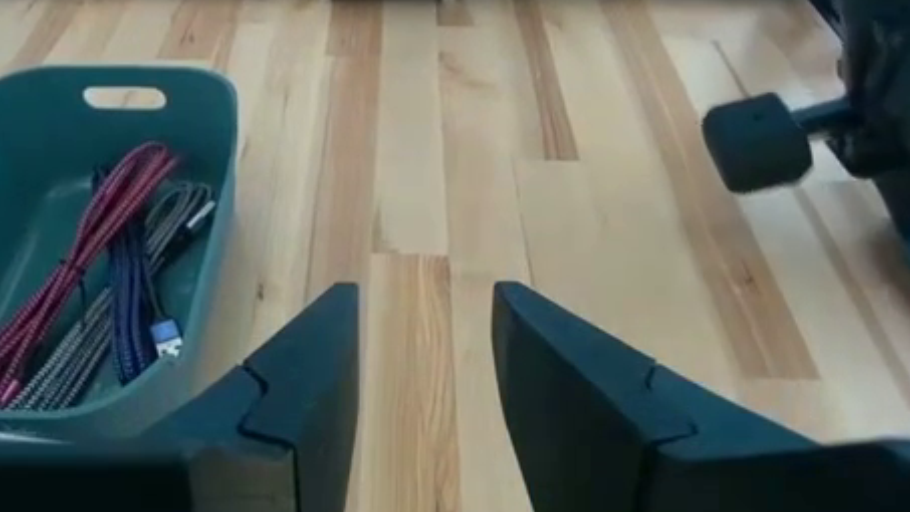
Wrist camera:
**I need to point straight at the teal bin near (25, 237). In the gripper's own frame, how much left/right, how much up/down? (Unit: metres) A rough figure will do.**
Go 0.21 metres left and 0.09 metres down.

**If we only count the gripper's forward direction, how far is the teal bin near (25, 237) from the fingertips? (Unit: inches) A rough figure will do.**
I'd say 10 inches.

